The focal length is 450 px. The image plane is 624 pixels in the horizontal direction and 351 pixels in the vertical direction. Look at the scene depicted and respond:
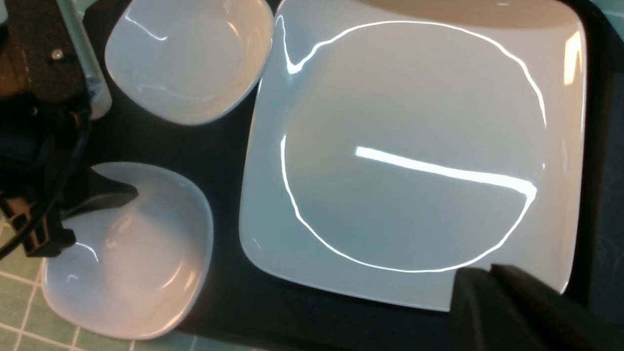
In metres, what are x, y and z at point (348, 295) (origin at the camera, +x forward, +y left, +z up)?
(0.318, -0.026, -0.085)

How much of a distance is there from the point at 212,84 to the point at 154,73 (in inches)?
1.92

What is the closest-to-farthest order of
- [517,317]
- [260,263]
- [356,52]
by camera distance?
[517,317], [260,263], [356,52]

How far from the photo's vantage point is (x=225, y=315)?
34.1 centimetres

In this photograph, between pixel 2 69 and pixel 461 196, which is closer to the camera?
pixel 2 69

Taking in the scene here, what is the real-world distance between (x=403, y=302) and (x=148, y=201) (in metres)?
0.207

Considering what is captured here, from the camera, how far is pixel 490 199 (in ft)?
1.089

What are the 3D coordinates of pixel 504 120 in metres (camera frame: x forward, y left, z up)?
(0.342, -0.147, 0.042)

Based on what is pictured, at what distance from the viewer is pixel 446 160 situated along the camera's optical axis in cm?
34.2

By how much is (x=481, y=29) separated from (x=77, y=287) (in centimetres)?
36.4

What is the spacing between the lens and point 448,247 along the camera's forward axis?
32.9cm

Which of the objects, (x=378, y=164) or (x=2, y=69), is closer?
(x=2, y=69)

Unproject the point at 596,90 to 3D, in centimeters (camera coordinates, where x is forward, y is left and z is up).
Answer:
(33.4, -21.3, 6.4)

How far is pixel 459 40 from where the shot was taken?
358 mm

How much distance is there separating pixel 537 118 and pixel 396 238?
140mm

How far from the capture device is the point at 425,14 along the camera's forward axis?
36.2 centimetres

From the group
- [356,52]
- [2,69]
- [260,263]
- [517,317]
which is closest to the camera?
[517,317]

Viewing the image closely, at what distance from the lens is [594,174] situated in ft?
1.051

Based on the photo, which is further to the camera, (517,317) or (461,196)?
(461,196)

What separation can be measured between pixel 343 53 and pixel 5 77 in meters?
0.232

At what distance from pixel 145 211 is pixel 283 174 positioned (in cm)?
11.0

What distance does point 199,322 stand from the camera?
34.3 centimetres

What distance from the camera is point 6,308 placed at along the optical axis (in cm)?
37.0
